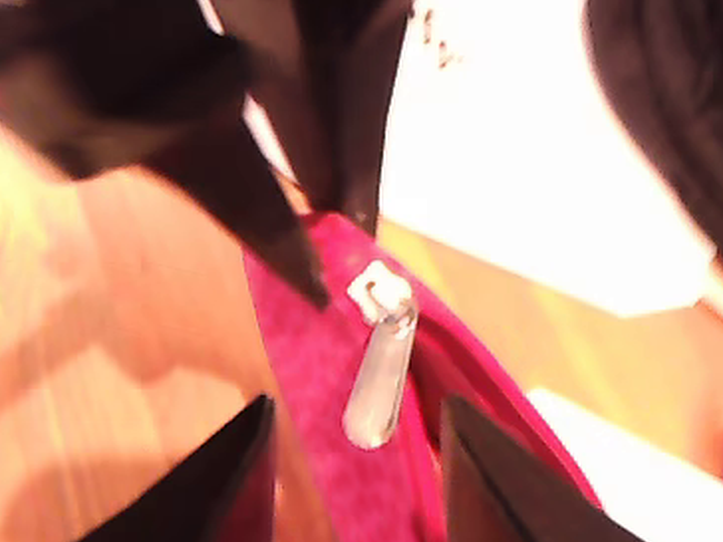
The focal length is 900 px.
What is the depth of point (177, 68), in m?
0.121
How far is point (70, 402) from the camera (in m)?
0.367
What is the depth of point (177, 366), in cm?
37.8
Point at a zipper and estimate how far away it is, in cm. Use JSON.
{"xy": [382, 294], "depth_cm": 18.3}
